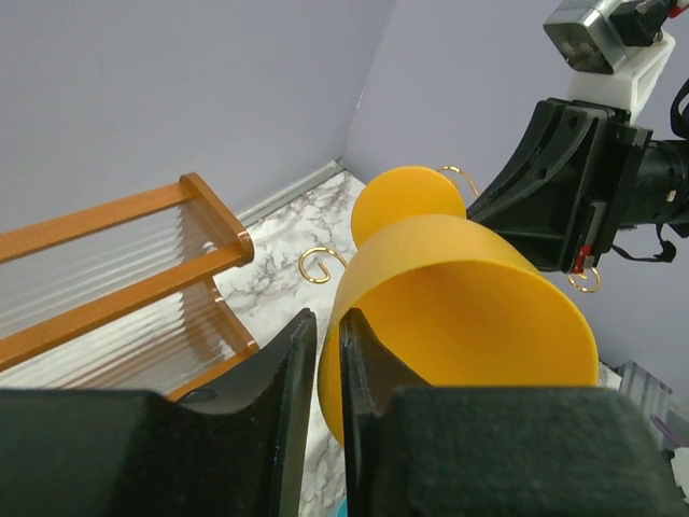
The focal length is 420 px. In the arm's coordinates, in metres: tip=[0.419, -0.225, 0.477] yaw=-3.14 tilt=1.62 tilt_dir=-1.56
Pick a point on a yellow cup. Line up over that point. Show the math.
Yellow cup: at (455, 302)
Going straight down, the gripper lands at: (327, 316)
Error right in the image ~ 0.057 m
Error up in the image ~ 0.022 m
Image right, in the arm's axes = (cos(yaw), sin(yaw)) = (cos(-3.14), sin(-3.14)) = (-1.000, -0.002)
Image up, in the arm's axes = (-sin(yaw), cos(yaw)) = (0.002, -1.000)
Move = error right * image right + error up * image up = 0.057 * (-1.000, -0.002) + 0.022 * (0.002, -1.000) = (-0.057, -0.022) m
Goal = tip + move = (0.419, -0.225) + (-0.057, -0.022) = (0.362, -0.247) m
Length of the move = sqrt((-0.057)**2 + (-0.022)**2) = 0.061 m
Already lined up (within 0.02 m)? 0.061 >= 0.02, so no
